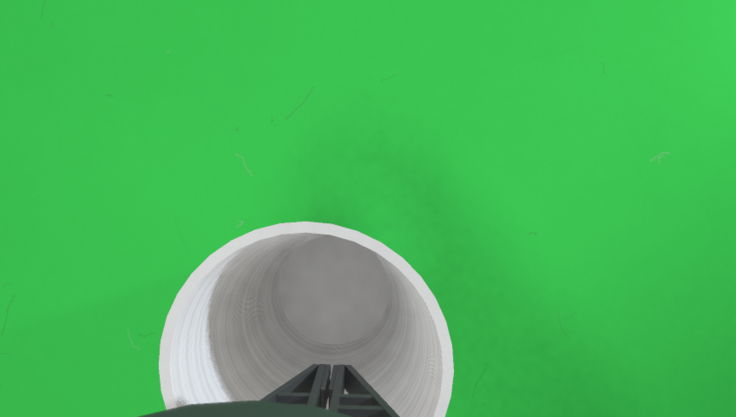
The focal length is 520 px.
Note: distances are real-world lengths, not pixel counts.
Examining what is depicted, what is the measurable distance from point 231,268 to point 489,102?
0.464 feet

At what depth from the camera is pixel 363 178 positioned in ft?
0.790

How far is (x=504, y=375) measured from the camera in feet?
0.807

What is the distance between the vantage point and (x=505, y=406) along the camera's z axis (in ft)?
0.810

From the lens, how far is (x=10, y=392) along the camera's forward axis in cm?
25.0

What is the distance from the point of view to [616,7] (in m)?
0.234

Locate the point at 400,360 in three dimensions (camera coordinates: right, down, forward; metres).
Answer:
(0.012, 0.055, 0.190)

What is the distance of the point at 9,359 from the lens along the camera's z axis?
0.249 metres

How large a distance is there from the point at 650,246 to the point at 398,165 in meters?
0.123

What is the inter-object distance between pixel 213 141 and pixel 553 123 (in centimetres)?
15.7

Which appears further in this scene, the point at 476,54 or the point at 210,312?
the point at 476,54

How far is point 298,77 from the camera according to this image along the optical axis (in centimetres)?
23.8

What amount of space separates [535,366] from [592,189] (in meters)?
0.087

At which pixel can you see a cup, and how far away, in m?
[305,321], 0.241 m

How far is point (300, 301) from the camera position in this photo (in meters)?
0.241

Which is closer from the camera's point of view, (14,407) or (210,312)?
(210,312)

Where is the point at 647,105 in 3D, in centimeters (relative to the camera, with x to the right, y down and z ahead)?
(12.7, -4.7, 23.7)
